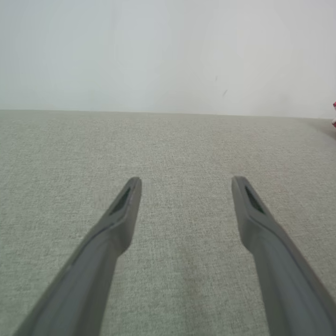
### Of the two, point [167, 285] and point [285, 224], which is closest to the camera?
point [167, 285]

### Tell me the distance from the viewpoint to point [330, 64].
526 mm

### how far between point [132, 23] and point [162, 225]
411 mm

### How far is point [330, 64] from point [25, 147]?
664 mm

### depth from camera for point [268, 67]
509 mm

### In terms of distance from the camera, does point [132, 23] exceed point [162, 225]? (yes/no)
yes

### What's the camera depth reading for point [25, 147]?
241 mm

